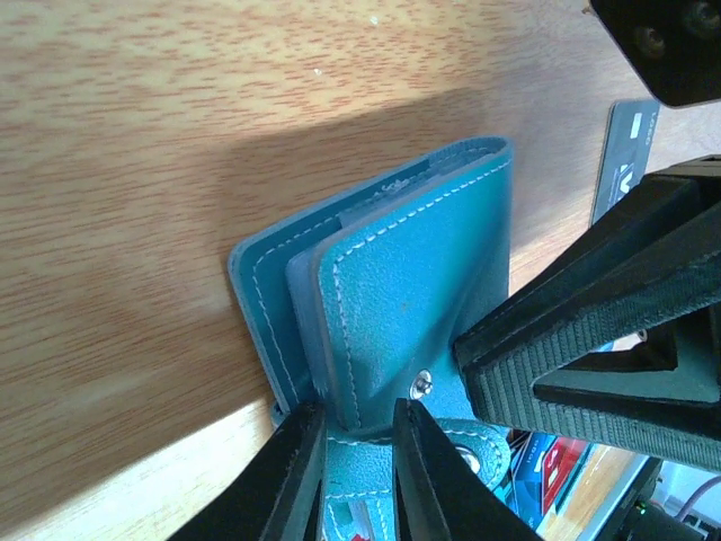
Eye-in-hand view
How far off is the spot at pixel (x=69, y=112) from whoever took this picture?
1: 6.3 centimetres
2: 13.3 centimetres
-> 1
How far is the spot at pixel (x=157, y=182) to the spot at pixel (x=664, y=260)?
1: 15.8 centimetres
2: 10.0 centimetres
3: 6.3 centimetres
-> 2
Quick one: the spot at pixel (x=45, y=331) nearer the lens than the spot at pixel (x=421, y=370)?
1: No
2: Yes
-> 2
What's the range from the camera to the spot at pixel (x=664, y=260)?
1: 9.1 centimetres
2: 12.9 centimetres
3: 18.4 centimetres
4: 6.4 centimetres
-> 1
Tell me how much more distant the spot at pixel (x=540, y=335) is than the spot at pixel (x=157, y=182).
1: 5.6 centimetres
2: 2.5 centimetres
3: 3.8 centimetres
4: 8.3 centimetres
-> 2
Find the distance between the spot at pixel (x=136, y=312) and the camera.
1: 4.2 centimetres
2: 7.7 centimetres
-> 2
